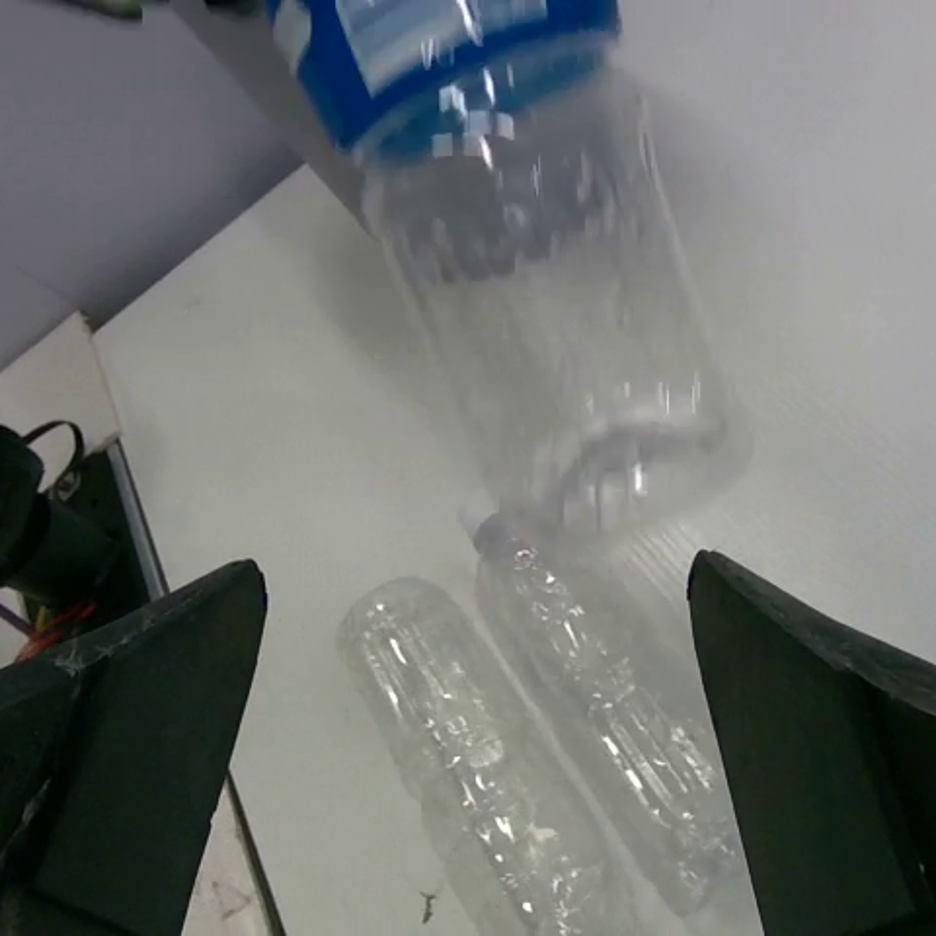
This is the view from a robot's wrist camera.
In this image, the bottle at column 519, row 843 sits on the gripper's right.
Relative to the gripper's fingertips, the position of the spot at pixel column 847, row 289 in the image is higher.
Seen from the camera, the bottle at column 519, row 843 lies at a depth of 330 mm.
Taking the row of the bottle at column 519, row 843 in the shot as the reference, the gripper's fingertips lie above it.
